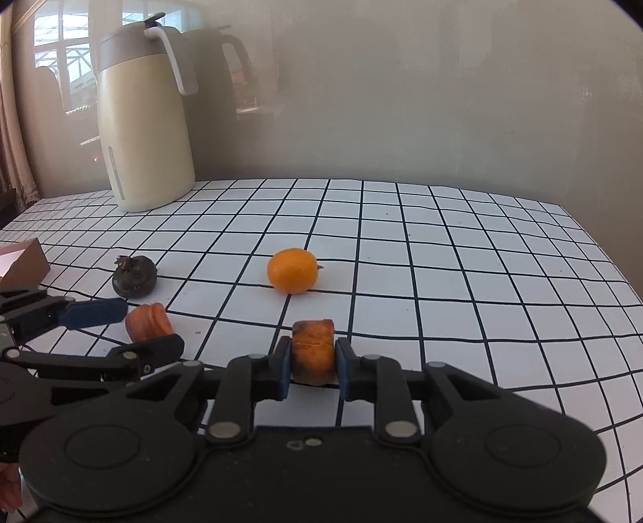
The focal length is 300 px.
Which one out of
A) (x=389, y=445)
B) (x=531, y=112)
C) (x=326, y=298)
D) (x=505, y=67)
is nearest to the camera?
(x=389, y=445)

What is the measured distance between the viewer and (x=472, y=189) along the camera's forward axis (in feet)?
1.309

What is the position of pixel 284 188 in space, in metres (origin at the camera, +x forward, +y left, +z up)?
(0.389, 0.040, 0.112)

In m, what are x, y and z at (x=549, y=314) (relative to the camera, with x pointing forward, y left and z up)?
(0.185, -0.189, -0.033)

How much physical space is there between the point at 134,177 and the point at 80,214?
0.176 metres

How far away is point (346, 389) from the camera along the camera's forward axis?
0.094 metres

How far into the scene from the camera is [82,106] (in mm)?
405

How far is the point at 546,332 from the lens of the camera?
0.565 ft

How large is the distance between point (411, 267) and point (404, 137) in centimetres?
23.4

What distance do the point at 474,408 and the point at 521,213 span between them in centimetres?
37.3

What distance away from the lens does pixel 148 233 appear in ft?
1.029

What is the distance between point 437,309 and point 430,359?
4.6 centimetres

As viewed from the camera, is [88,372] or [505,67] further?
[505,67]

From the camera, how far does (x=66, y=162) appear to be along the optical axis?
1.604ft

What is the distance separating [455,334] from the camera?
18.3cm

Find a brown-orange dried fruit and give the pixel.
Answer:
(312, 349)

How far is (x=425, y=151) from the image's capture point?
0.384 metres

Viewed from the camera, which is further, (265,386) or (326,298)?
(326,298)
